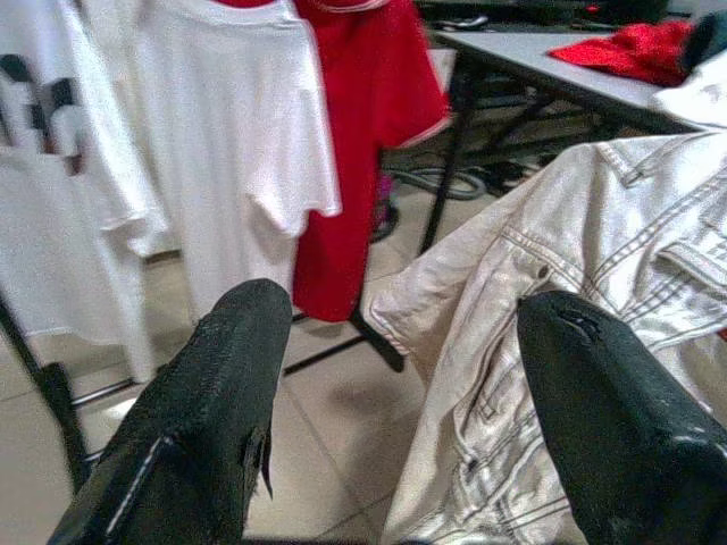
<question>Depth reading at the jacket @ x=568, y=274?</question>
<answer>36.3cm.</answer>
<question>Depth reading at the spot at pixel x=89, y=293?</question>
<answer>65.8cm.</answer>
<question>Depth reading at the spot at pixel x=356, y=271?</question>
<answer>89.4cm.</answer>
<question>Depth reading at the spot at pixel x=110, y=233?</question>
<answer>55.6cm.</answer>
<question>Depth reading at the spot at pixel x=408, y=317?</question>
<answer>53.3cm.</answer>
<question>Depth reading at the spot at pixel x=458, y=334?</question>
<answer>40.9cm.</answer>
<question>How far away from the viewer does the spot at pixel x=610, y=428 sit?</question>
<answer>6.7cm.</answer>
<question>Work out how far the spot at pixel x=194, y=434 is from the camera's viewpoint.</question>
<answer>5.8cm.</answer>
